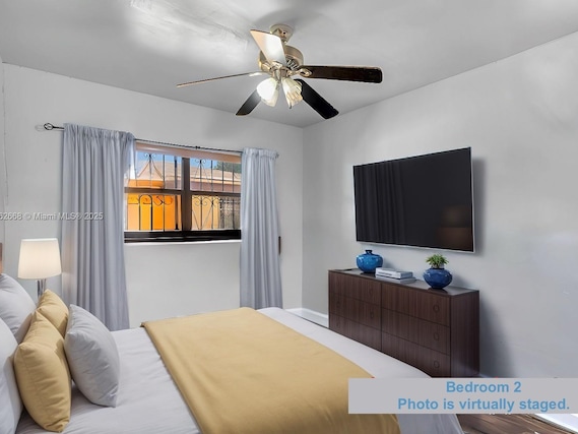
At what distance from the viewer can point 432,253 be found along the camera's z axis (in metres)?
3.07

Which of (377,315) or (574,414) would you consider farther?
(377,315)

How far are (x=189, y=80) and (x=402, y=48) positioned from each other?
6.14 ft

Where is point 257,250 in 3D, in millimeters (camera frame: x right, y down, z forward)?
(-372, 403, 4132)

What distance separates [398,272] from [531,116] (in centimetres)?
157

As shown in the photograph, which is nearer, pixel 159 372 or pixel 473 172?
pixel 159 372

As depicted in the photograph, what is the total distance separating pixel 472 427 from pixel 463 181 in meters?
1.72

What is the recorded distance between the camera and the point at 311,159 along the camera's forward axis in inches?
177

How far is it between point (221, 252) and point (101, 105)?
6.26 ft

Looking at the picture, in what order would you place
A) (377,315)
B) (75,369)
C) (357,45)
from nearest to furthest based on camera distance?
(75,369), (357,45), (377,315)

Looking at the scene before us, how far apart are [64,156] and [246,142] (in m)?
1.85

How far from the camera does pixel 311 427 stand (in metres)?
1.26

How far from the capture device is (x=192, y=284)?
3812mm

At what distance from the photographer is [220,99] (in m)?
3.63

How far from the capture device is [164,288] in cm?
364

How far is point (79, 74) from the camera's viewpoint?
310cm

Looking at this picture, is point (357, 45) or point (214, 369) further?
point (357, 45)

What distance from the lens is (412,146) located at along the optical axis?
325cm

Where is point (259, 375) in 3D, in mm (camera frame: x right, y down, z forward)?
(-131, 715, 1554)

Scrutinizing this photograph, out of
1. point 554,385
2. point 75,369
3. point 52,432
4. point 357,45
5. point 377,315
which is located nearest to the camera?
point 52,432

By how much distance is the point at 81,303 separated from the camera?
10.1 feet

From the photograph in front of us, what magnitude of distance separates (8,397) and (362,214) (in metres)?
3.07

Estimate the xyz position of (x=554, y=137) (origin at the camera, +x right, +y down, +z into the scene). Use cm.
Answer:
(183, -55, 229)
